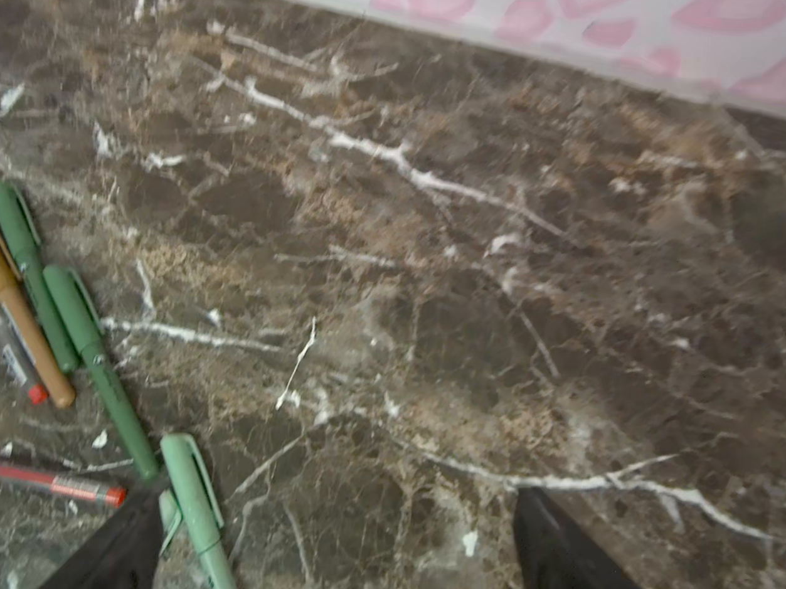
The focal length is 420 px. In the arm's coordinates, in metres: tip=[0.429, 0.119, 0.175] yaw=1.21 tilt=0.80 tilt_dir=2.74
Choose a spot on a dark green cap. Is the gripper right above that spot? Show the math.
Dark green cap: pixel (14, 221)
Where the gripper would land: (334, 423)
Error right in the image ~ -0.213 m
Error up in the image ~ 0.115 m
Image right, in the arm's axes = (cos(yaw), sin(yaw)) = (cos(1.21), sin(1.21)) = (0.353, 0.936)
Image up, in the arm's axes = (-sin(yaw), cos(yaw)) = (-0.936, 0.353)
Move = error right * image right + error up * image up = -0.213 * (0.353, 0.936) + 0.115 * (-0.936, 0.353) = (-0.183, -0.159) m
New position = tip + move = (0.429, 0.119) + (-0.183, -0.159) = (0.246, -0.040) m
Length of the move = sqrt((-0.183)**2 + (-0.159)**2) = 0.242 m
Lined up (within 0.02 m)? 0.242 >= 0.02, so no
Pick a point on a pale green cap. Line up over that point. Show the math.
Pale green cap: pixel (187, 479)
Where the gripper would land: (334, 423)
Error right in the image ~ -0.082 m
Error up in the image ~ -0.027 m
Image right, in the arm's axes = (cos(yaw), sin(yaw)) = (cos(1.21), sin(1.21)) = (0.353, 0.936)
Image up, in the arm's axes = (-sin(yaw), cos(yaw)) = (-0.936, 0.353)
Move = error right * image right + error up * image up = -0.082 * (0.353, 0.936) + (-0.027) * (-0.936, 0.353) = (-0.004, -0.086) m
New position = tip + move = (0.429, 0.119) + (-0.004, -0.086) = (0.425, 0.033) m
Length of the move = sqrt((-0.004)**2 + (-0.086)**2) = 0.086 m
Already lined up (within 0.02 m)? 0.086 >= 0.02, so no
